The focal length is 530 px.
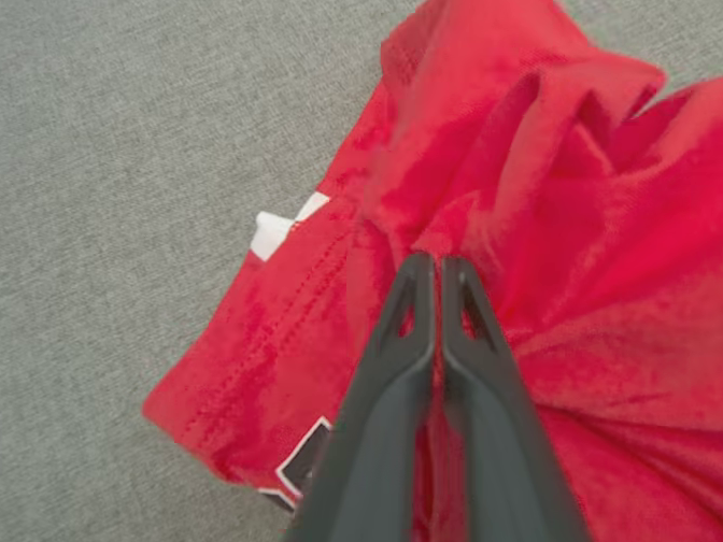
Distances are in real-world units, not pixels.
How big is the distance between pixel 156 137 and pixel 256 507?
4.66 inches

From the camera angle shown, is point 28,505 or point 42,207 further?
point 42,207

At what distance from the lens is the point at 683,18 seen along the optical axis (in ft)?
0.570

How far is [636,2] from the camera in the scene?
17.7 cm

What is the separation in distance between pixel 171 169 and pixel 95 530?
10.4cm

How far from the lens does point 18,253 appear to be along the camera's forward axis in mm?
169

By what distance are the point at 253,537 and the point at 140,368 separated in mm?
55

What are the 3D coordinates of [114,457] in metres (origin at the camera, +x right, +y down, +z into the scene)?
(-0.066, 0.050, 0.148)

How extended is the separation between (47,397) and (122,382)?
2.1 cm

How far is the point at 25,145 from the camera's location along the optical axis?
18.3 centimetres

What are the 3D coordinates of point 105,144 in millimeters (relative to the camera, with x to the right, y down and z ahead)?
(-84, -42, 179)

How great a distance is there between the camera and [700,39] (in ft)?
0.559

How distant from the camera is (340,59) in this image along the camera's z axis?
0.588ft

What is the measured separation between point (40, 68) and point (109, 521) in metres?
0.156

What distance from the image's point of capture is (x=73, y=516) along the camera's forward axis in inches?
5.72

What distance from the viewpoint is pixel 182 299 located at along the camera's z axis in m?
0.159

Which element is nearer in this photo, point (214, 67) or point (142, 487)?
point (142, 487)

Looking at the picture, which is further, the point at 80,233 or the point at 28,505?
the point at 80,233

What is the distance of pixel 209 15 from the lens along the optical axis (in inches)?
7.63

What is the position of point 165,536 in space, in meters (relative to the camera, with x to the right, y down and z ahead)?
(-0.050, 0.068, 0.142)

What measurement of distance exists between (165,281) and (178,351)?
0.022 metres
